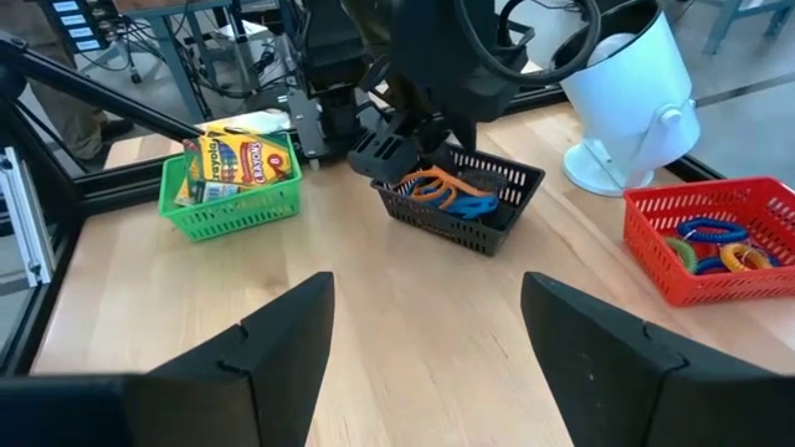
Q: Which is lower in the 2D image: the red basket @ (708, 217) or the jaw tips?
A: the jaw tips
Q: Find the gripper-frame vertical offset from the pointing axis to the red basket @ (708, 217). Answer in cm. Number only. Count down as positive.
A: 8.4
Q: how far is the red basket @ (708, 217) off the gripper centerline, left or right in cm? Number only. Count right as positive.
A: 30.8
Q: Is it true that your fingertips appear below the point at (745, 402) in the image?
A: no
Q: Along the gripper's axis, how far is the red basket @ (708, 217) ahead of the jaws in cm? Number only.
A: 28.9
